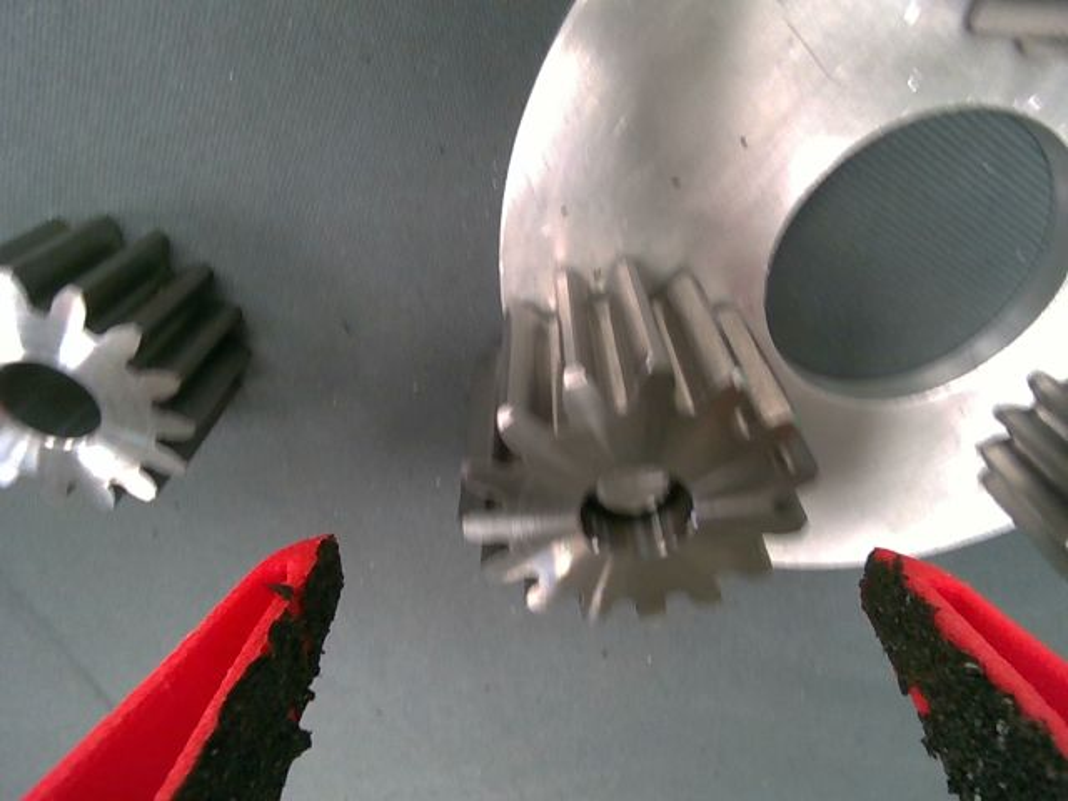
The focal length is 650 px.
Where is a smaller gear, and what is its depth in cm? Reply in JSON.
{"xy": [1025, 476], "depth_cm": 10.9}
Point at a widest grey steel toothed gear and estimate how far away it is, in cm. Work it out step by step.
Location: (639, 454)
Edges: (482, 420), (813, 473)
Apparent size = √((813 − 482)² + (473 − 420)²) = 335 px
Real size ≈ 4.6 cm
Distance = focal length × real size / apparent size = 650 × 4.6 / 335 = 8.9 cm
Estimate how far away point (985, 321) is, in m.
0.115
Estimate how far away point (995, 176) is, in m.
0.102
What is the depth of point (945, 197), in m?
0.104
